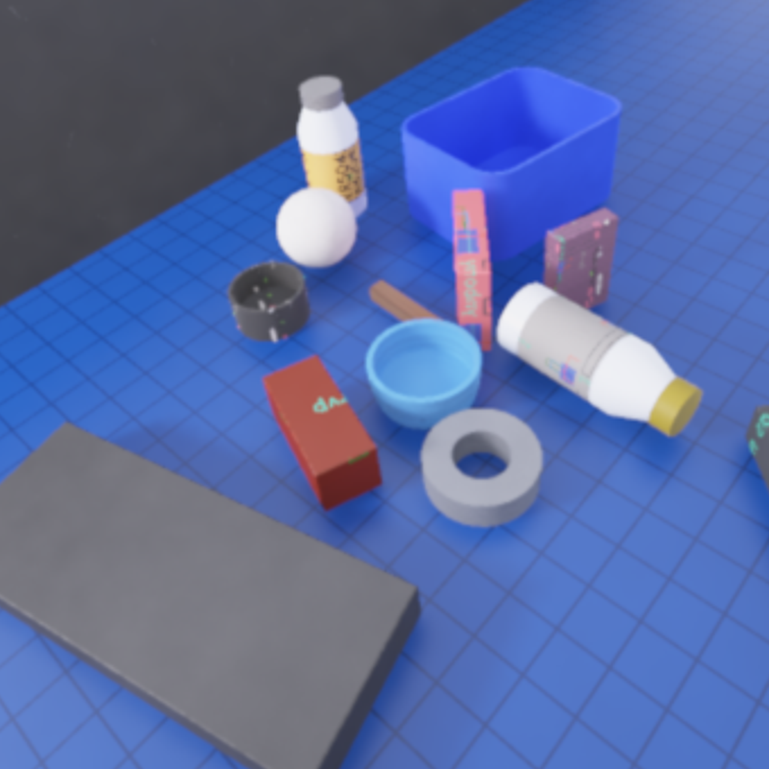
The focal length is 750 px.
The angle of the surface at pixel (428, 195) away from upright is 0 deg.
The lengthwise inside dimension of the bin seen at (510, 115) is 14 centimeters.
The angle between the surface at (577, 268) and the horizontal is 90 deg.
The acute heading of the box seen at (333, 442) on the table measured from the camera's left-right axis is 63 deg.
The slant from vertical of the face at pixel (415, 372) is 90 deg.
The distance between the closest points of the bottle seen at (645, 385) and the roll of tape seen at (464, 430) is 4 centimeters.
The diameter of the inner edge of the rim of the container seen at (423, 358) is 6 centimeters.
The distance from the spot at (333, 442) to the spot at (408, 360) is 10 centimeters.
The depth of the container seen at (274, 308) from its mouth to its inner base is 2 centimeters.
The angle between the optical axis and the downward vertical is 42 deg.
